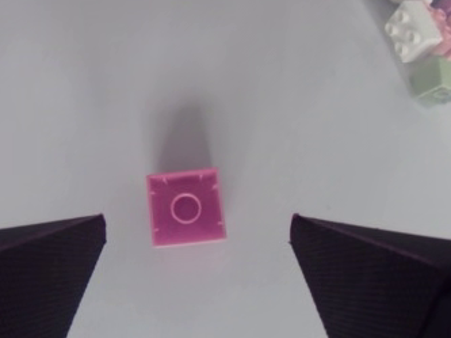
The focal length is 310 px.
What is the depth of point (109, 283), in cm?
14.0
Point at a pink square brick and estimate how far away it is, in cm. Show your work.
Pixel: (184, 207)
Edges: (181, 171), (189, 243)
Size in the image = √((189 − 181)² + (243 − 171)²) = 72 px
Actual size ≈ 3.1 cm
Distance = focal length × actual size / size in the image = 310 × 3.1 / 72 = 13.3 cm
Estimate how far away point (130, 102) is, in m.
0.164
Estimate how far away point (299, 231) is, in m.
0.106
